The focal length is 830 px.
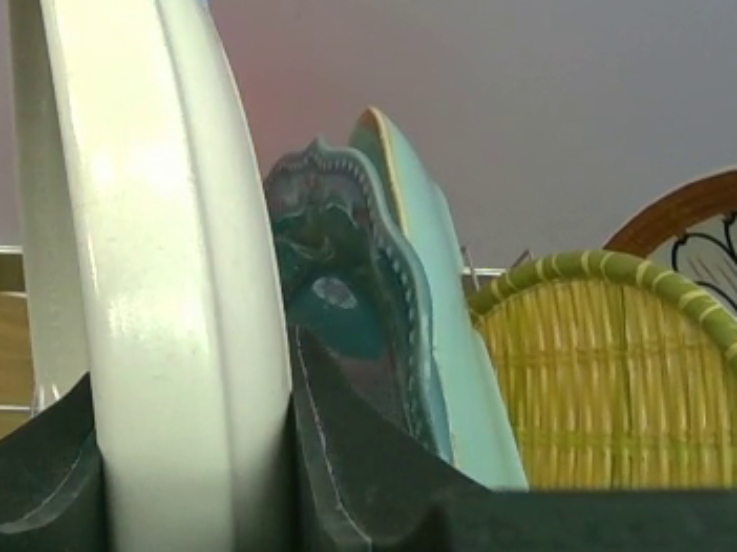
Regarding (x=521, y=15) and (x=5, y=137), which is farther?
(x=5, y=137)

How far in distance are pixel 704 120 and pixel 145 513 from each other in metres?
0.627

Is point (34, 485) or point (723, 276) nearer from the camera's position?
point (34, 485)

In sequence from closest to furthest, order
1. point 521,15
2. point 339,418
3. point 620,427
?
point 339,418 < point 620,427 < point 521,15

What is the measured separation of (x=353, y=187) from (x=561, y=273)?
4.57 inches

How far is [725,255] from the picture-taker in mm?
306

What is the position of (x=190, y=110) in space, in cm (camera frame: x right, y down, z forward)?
(-2.2, -2.1, 10.0)

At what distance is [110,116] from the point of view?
0.304 feet

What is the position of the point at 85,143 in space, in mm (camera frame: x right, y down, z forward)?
(-32, -15, 91)

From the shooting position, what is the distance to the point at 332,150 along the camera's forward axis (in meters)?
0.220

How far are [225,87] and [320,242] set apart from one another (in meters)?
0.124

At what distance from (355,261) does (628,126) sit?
19.35 inches

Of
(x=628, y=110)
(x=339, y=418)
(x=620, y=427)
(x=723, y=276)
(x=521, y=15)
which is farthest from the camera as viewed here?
(x=628, y=110)

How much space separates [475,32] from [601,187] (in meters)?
0.181

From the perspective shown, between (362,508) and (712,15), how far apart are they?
23.06 inches

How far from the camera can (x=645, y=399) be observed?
26.7 centimetres

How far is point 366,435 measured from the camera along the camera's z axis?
0.095 meters

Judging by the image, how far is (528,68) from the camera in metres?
0.605

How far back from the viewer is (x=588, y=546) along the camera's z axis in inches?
1.33

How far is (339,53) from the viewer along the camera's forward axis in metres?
0.594

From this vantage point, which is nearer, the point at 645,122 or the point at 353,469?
the point at 353,469

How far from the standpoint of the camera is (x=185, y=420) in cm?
9.0

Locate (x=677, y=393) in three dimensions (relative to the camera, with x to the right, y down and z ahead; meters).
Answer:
(0.089, 0.034, 0.256)
